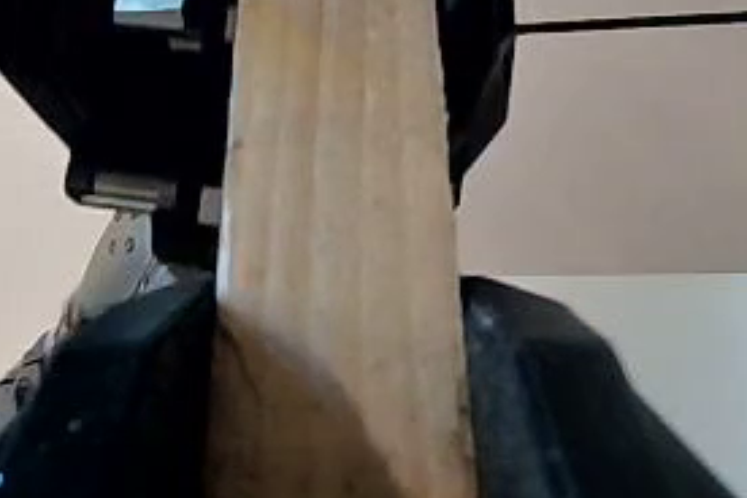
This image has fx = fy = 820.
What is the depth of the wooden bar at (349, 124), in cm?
11.0
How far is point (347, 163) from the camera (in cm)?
10.3
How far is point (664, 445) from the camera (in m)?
0.065
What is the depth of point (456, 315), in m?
0.095
